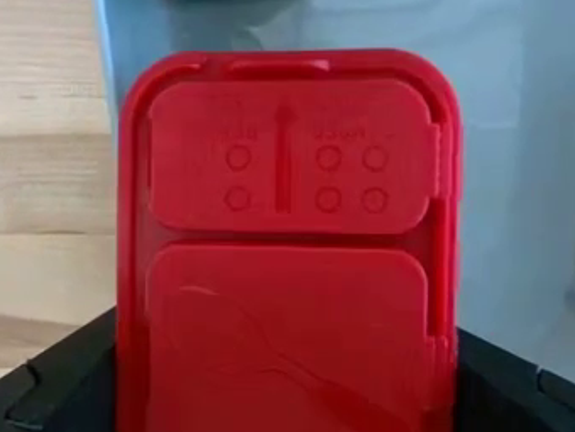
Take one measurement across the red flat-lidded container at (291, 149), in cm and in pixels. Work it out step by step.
Actual size ≈ 4.6 cm
Opposite edges: (119, 283), (454, 286)
Size in the image = sqrt((454 - 119)^2 + (286 - 283)^2) = 335 px
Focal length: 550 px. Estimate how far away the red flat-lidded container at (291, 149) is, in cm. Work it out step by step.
Distance from the camera = focal length * actual size / size in the image = 550 * 4.6 / 335 = 7.6 cm
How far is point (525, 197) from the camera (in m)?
0.170
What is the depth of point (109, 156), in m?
0.169
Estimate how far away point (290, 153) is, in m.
0.073
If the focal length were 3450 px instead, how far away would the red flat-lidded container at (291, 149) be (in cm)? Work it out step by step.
Distance from the camera = focal length * actual size / size in the image = 3450 * 4.6 / 335 = 47.4 cm
